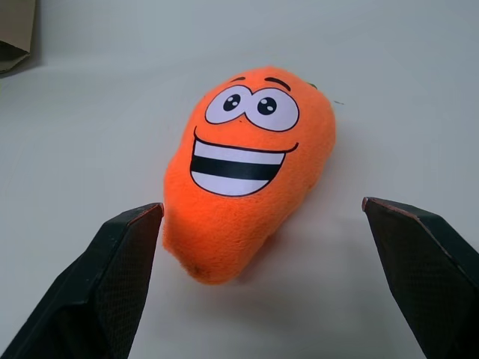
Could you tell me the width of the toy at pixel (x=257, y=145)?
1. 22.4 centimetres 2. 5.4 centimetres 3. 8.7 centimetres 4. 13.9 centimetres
2
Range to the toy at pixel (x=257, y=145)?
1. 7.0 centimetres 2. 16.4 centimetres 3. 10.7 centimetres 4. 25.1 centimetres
3
